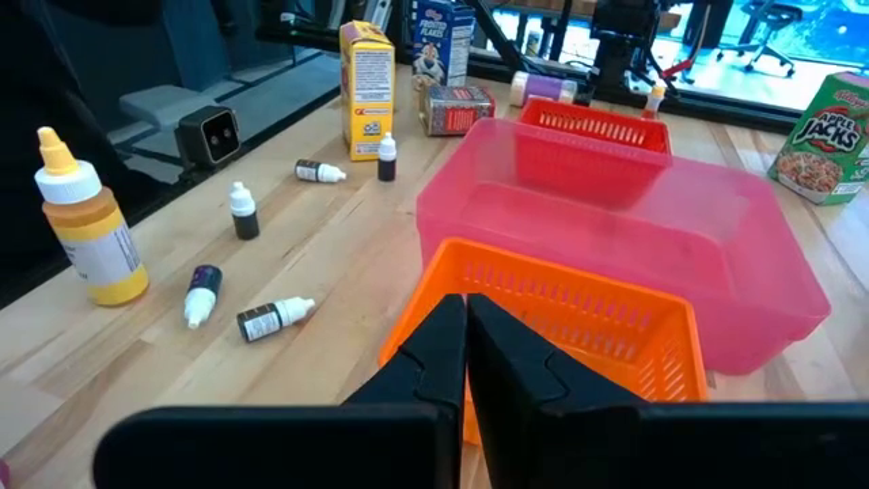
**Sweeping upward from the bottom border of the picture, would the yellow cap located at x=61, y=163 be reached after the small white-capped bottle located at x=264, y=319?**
Yes.

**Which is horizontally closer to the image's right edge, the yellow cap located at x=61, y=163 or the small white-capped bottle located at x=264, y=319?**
The small white-capped bottle.

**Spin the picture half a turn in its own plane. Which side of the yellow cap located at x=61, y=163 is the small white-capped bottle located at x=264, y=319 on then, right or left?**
Left.

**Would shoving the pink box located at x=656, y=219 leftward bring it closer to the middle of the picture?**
Yes.

